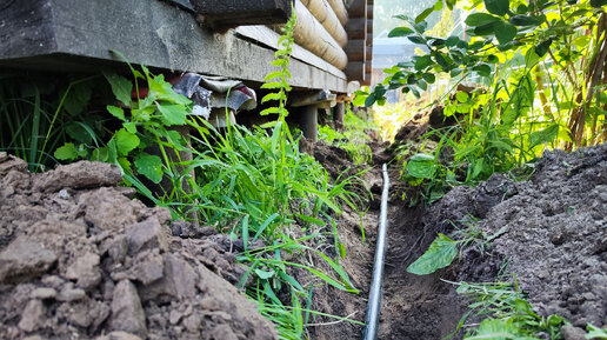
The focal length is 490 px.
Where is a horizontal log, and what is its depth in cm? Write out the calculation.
Position in the image: (312, 98)
Opposite edges: (289, 101), (337, 95)
Apparent size = √((337 − 289)² + (101 − 95)²) = 48 px
Actual size ≈ 41.1 cm
Depth = focal length × actual size / apparent size = 490 × 41.1 / 48 = 419.6 cm
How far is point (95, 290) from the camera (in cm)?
111.8
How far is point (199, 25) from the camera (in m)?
1.93
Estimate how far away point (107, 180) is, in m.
1.41
